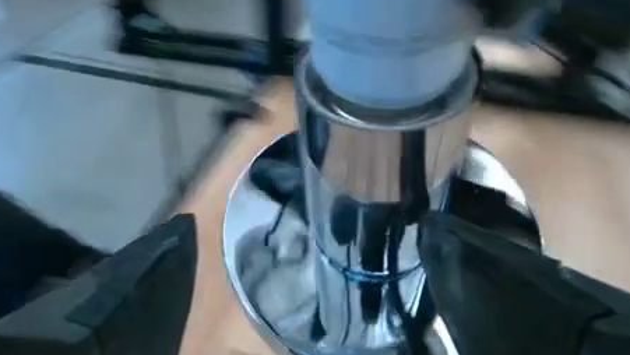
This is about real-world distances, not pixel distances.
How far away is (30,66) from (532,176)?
2.42 m

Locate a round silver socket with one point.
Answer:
(383, 204)

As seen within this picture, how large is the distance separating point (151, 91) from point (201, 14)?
69.2 centimetres

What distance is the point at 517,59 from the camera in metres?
0.63

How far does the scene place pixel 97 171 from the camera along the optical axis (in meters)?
1.54

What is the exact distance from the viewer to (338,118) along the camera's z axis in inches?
3.30

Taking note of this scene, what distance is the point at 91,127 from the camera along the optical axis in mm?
1728

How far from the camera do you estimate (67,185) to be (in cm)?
148.2

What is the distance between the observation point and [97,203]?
4.671 feet

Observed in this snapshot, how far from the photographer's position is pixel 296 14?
590 mm

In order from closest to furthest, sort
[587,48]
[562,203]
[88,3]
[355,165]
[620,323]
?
[620,323] < [355,165] < [562,203] < [587,48] < [88,3]

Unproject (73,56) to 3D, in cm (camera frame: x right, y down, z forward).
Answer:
(-125.8, -62.9, 219.1)

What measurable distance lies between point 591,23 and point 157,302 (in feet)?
1.75

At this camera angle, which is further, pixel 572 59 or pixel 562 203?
pixel 572 59

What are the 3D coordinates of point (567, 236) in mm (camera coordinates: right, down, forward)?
(218, 51, 415)

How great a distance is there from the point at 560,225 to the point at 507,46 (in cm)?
32.9

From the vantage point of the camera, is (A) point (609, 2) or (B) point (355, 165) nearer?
(B) point (355, 165)

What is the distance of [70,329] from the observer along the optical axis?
54 millimetres
